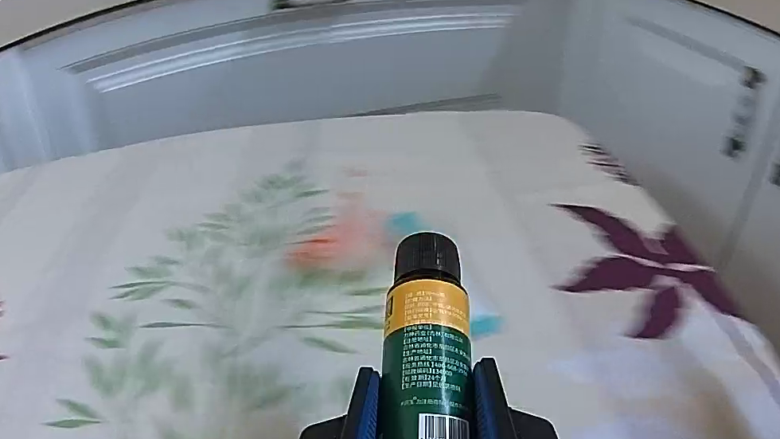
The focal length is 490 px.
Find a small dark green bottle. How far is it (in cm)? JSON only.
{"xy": [425, 421], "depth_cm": 10.2}
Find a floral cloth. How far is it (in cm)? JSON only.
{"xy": [58, 342], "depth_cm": 20.2}
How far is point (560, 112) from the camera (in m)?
0.82
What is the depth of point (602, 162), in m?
0.36
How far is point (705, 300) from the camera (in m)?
0.23
